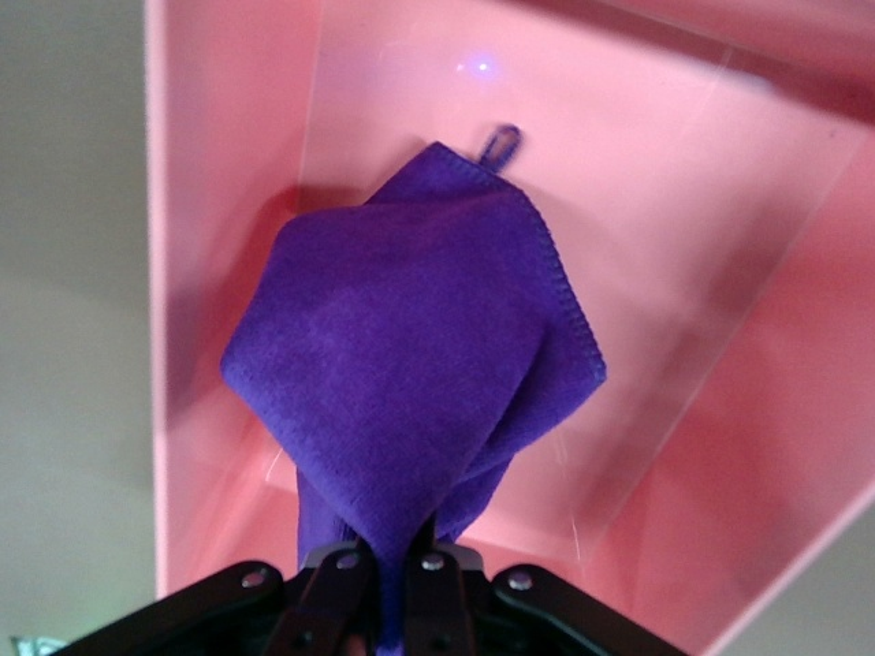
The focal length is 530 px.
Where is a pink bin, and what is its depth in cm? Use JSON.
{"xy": [693, 164], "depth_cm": 21.7}
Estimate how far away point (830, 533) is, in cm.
18.0
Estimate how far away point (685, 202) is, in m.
0.225
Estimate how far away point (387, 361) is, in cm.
15.4
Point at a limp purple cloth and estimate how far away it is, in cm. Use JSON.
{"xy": [412, 342], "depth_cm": 15.8}
